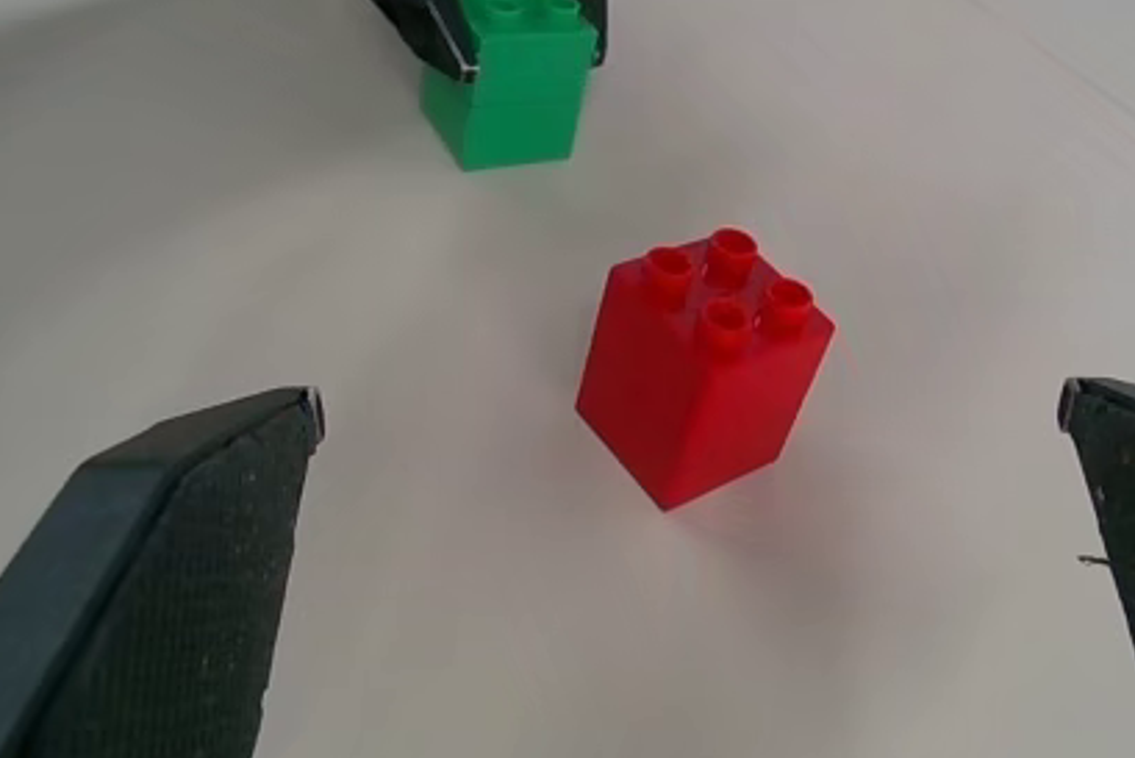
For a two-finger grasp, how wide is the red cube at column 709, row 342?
49 mm
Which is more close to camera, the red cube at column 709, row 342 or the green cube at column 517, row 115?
The red cube
